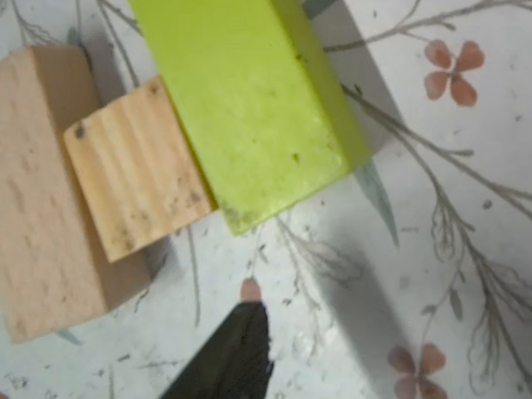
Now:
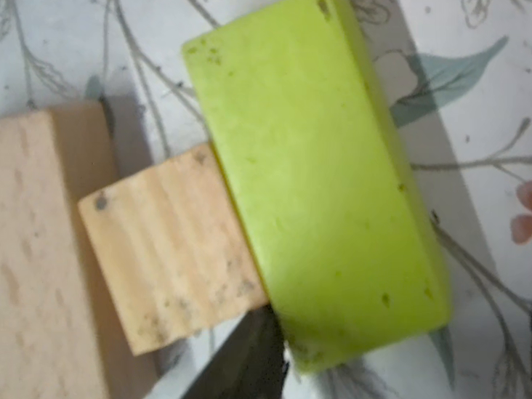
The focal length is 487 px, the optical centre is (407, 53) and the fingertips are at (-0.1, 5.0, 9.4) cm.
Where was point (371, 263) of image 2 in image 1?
[280, 127]
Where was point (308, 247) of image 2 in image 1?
[229, 123]
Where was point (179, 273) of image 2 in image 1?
[141, 190]
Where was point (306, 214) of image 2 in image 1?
[224, 94]
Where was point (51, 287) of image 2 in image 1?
[46, 194]
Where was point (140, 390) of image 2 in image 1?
[131, 286]
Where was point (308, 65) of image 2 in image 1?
out of view
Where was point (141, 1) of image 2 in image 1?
out of view
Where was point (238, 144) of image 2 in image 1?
[166, 43]
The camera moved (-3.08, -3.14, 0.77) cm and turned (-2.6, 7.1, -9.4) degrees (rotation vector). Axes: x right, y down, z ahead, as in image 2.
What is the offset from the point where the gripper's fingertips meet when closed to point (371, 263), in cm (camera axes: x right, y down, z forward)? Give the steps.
In image 1: (280, 127)
Lens distortion: small
Corrected for the turn = (280, 127) rotated by (2.6, -7.1, 9.4) degrees = (205, 80)
Shift in y = 80 - 263 = -183 px
Pixels from centre = 80 - 53 = 27 px
Depth = (focal length · move down - pixels from centre · move ahead) / shift = (487 · (-3.14) - 27 · 0.77) / (-183) = (-1529.18 - 20.79) / (-183) = -1549.97 / (-183) = 8.5 cm
Right of the camera ≈ -0.6 cm
Down from the camera ≈ 3.4 cm
From the fingertips = (right, down, depth) - fingertips = (-0.6, 3.4, 8.5) - (-0.1, 5.0, 9.4) = (-0.5, -1.6, -0.9) cm
Between the fingers? no
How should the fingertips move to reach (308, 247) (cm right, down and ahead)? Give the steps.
In image 1: (229, 123)
Lens distortion: small
Corrected for the turn = (229, 123) rotated by (2.6, -7.1, 9.4) degrees = (150, 67)
Shift in y = 67 - 247 = -180 px
Pixels from centre = 67 - 53 = 14 px
Depth = (focal length · move down - pixels from centre · move ahead) / shift = (487 · (-3.14) - 14 · 0.77) / (-180) = (-1529.18 - 10.78) / (-180) = -1539.96 / (-180) = 8.6 cm
Right of the camera ≈ -1.7 cm
Down from the camera ≈ 3.2 cm
From the fingertips = (right, down, depth) - fingertips = (-1.7, 3.2, 8.6) - (-0.1, 5.0, 9.4) = (-1.6, -1.8, -0.8) cm
Between the fingers? no
